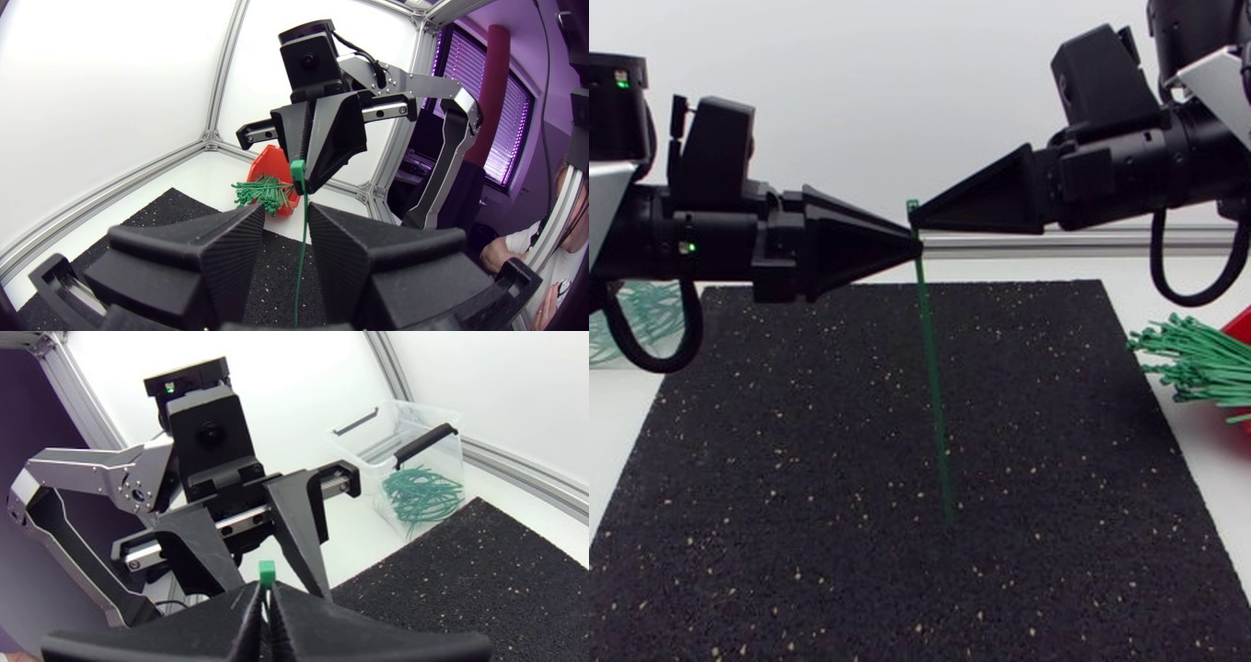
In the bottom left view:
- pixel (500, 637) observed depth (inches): 11
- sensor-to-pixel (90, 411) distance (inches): 25
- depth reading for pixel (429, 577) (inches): 17
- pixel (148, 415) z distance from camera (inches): 28
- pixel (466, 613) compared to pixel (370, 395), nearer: pixel (466, 613)
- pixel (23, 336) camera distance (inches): 18
